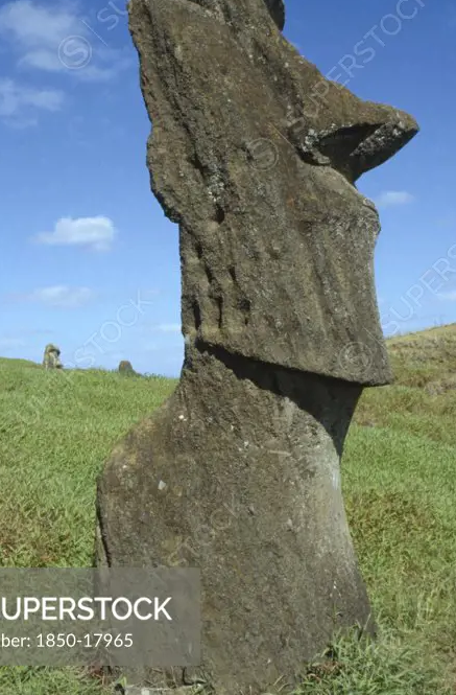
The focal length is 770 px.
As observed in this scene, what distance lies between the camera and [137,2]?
5050 mm

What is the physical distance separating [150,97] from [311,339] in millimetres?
1911

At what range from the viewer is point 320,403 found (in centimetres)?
482

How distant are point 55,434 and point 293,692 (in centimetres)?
610

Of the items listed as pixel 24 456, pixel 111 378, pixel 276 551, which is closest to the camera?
pixel 276 551

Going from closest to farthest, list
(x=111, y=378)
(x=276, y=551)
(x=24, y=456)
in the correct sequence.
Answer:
(x=276, y=551) → (x=24, y=456) → (x=111, y=378)

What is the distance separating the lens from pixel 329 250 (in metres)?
4.63

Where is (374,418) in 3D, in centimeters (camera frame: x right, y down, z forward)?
(305, 147, 1621)

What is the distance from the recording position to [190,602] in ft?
15.8

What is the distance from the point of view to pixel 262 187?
15.1 feet

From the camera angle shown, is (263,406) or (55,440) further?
(55,440)

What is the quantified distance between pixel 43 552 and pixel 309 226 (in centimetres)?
338

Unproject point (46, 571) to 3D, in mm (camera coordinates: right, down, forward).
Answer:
(-1300, 1593, 5746)

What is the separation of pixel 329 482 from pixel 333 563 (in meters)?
0.49

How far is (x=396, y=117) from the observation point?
4895mm

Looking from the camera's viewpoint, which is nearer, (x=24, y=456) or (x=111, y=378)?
(x=24, y=456)

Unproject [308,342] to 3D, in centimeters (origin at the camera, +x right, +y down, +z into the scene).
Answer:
(47, -3, 456)

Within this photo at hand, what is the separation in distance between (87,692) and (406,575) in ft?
9.42

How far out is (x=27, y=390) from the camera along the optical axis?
15.2 metres

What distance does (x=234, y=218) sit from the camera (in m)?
4.66

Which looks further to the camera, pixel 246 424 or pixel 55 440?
pixel 55 440

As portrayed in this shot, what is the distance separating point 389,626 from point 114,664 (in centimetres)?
190

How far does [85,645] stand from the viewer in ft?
16.9
